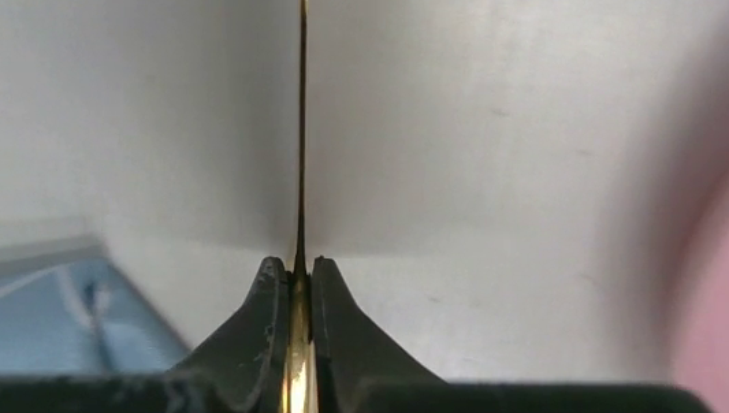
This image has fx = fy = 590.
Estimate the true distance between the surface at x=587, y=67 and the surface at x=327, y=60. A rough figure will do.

6 centimeters

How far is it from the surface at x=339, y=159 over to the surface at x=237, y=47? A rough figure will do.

4 centimeters

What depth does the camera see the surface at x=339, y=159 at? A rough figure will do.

14 centimeters

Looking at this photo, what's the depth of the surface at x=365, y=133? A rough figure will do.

14 centimeters

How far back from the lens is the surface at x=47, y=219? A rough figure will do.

15 centimeters

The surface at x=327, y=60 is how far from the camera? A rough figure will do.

13 centimeters

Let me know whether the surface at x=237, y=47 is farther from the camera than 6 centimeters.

yes

